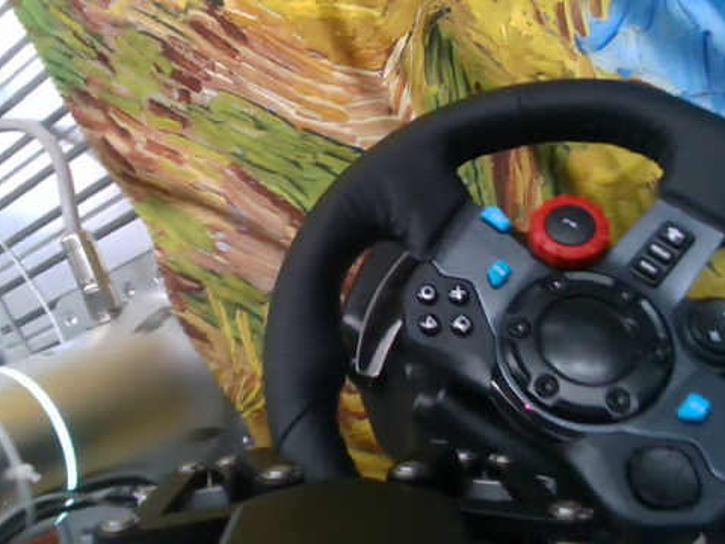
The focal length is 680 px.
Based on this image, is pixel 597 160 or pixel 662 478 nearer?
pixel 662 478

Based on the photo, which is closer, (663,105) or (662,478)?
(662,478)

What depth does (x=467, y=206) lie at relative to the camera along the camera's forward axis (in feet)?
1.04

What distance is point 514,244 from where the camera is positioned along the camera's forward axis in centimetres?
31.0

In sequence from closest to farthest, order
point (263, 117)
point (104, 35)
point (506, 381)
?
1. point (506, 381)
2. point (263, 117)
3. point (104, 35)

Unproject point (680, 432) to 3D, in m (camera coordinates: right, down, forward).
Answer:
(0.122, 0.062, 0.264)

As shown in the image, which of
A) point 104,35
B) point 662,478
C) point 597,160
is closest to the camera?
point 662,478

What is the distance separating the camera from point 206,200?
563 millimetres

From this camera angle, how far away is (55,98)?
24.82 inches

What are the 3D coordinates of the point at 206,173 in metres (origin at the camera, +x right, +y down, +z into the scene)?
(-0.129, -0.081, 0.559)

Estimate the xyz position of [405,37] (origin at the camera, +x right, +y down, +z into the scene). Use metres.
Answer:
(0.029, -0.157, 0.457)

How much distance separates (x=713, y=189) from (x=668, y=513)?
0.14 meters

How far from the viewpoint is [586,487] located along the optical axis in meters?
0.27

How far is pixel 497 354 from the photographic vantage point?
0.29 m

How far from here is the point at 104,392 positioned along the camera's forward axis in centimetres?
51.0

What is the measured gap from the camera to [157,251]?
1.943ft

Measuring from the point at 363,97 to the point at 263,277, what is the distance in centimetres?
16.7

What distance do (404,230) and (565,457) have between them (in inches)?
4.66

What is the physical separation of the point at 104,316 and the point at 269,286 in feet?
0.52

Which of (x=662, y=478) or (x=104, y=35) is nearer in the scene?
(x=662, y=478)

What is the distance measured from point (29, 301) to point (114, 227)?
6.42 inches

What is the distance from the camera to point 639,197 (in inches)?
15.96

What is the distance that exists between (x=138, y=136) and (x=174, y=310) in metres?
0.15
